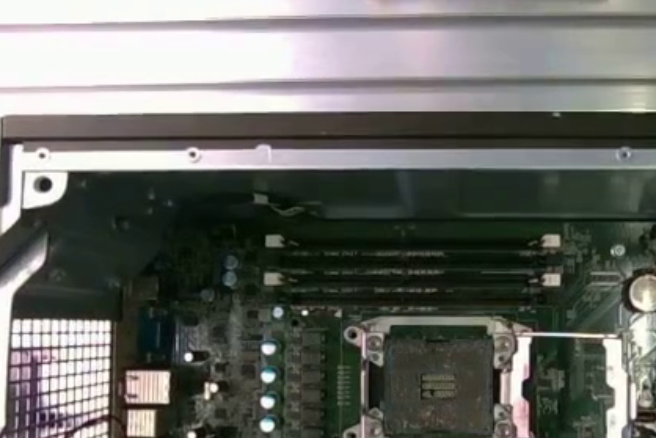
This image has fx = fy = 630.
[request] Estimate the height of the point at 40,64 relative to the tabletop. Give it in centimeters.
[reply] 0.0 centimeters
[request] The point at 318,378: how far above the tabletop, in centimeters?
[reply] 1.8 centimeters
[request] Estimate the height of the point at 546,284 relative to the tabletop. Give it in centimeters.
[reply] 3.0 centimeters
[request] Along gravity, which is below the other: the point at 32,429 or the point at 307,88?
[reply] The point at 307,88
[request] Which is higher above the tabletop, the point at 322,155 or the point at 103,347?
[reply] The point at 322,155
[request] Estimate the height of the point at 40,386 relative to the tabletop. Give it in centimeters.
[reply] 10.5 centimeters
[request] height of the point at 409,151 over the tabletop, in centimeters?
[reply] 16.2 centimeters
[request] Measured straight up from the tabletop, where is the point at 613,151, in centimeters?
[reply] 16.2 centimeters
